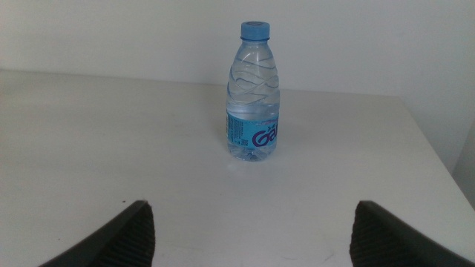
> With the gripper opened to 10 cm, will the bottle @ <253, 102> fit between the fingers? Return a boolean.
true
> For this image, determine the depth of the bottle @ <253, 102>. Report lengths in cm. Leave out the unit.
38.3
> What is the longest dimension of the bottle @ <253, 102>? Report lengths in cm. Leave out the unit.
16.5
